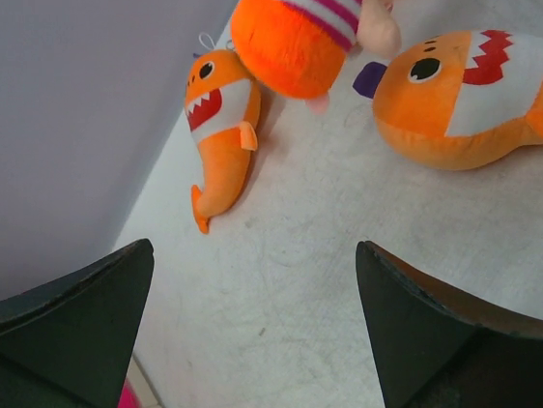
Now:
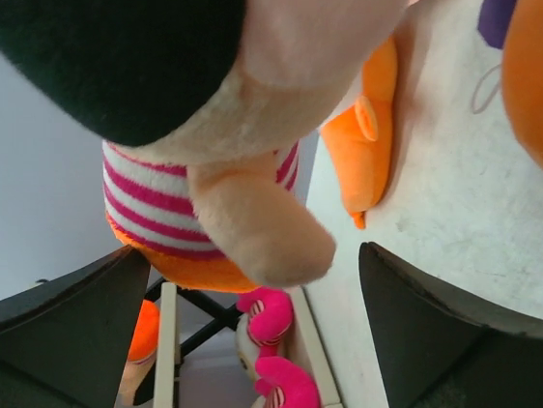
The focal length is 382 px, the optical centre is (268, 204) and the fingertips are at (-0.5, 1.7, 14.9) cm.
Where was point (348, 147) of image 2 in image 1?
[224, 156]
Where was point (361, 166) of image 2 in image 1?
[230, 173]
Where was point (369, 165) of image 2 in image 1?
[236, 174]
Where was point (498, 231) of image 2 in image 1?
[330, 212]
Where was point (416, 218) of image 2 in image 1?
[265, 216]
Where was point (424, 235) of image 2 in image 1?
[271, 226]
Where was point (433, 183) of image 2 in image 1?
[282, 190]
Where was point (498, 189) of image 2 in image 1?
[331, 188]
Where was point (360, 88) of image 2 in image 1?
[243, 116]
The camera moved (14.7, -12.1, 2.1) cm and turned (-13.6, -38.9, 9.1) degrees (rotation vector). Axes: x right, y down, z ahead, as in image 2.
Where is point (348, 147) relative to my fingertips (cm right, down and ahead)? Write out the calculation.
Same point in image 1: (224, 156)
Lens distortion: small
Without the rotation = (224, 156) rotated by (13.6, 38.9, -9.1) degrees = (498, 23)
Disparity in x = 498 - 348 = 150 px
Pixels from centre = 498 - 268 = 230 px
Depth = (focal length × move right - pixels from centre × move ahead) / disparity = (382 × 14.7 - 230 × 2.1) / 150 = (5615.4 - 483) / 150 = 5132.4 / 150 = 34.2 cm
Right of the camera = (x - centre x) × depth / focal length = (348 - 268) × 34.2 / 382 = 7.2 cm
Down from the camera = (y - centre y) × depth / focal length = (147 - 204) × 34.2 / 382 = -5.1 cm
From the fingertips = (right, down, depth) - fingertips = (7.2, -5.1, 34.2) - (-0.5, 1.7, 14.9) = (7.7, -6.8, 19.3) cm
Between the fingers? no
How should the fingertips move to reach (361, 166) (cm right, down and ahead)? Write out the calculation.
Same point in image 1: (230, 173)
Lens distortion: small
Without the rotation = (230, 173) rotated by (13.6, 38.9, -9.1) degrees = (509, 43)
Disparity in x = 509 - 361 = 148 px
Pixels from centre = 509 - 268 = 241 px
Depth = (focal length × move right - pixels from centre × move ahead) / disparity = (382 × 14.7 - 241 × 2.1) / 148 = (5615.4 - 506.1) / 148 = 5109.3 / 148 = 34.5 cm
Right of the camera = (x - centre x) × depth / focal length = (361 - 268) × 34.5 / 382 = 8.4 cm
Down from the camera = (y - centre y) × depth / focal length = (166 - 204) × 34.5 / 382 = -3.4 cm
From the fingertips = (right, down, depth) - fingertips = (8.4, -3.4, 34.5) - (-0.5, 1.7, 14.9) = (8.9, -5.1, 19.6) cm
Between the fingers? no
